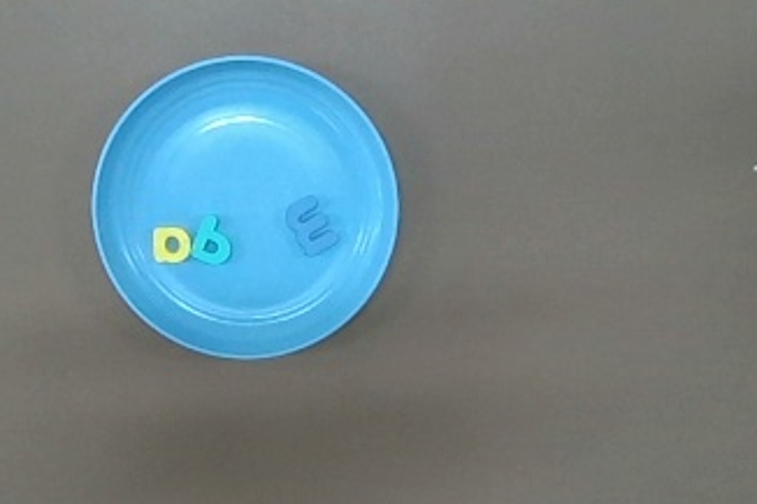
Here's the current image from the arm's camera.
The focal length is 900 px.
Prompt: the blue plate at (242,198) how wide
Response: about 0.196 m

